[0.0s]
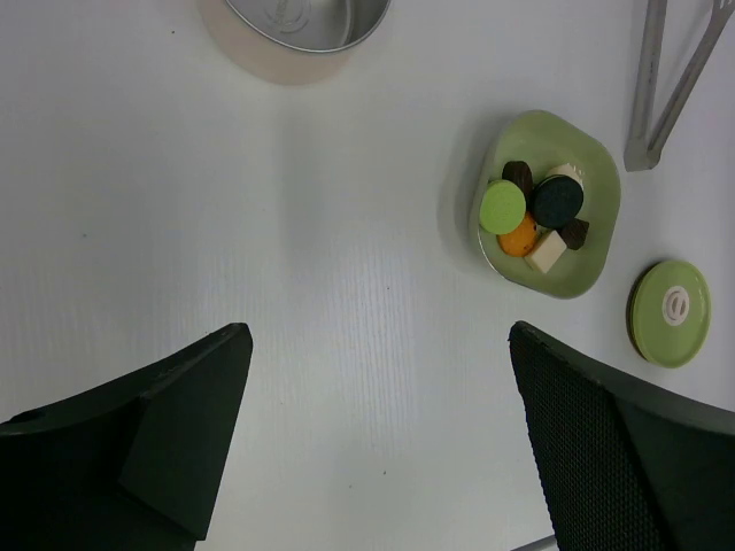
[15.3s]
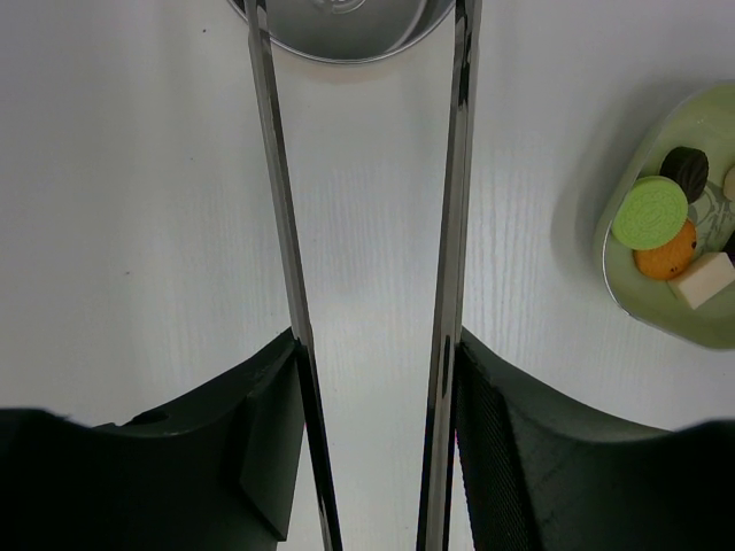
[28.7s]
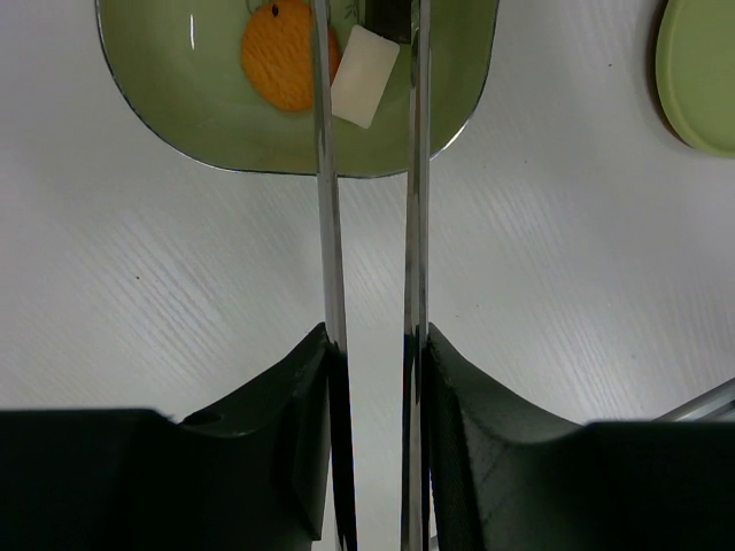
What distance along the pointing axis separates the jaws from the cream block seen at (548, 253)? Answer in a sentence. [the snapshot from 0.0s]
The gripper's remaining advance to be level with the cream block seen at (548, 253) is 18.8 centimetres.
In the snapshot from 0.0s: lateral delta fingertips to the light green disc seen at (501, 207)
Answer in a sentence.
For the fingers to line up with the light green disc seen at (501, 207), the hand should shift 10.2 centimetres right.
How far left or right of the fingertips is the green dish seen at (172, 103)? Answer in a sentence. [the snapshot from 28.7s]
Lining my fingers up with the green dish seen at (172, 103) takes a sideways move of 8.1 centimetres left.
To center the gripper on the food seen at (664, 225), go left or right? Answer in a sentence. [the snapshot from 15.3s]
To line up with the food seen at (664, 225), the gripper must shift right.
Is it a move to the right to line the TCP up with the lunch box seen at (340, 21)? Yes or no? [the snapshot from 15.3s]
No
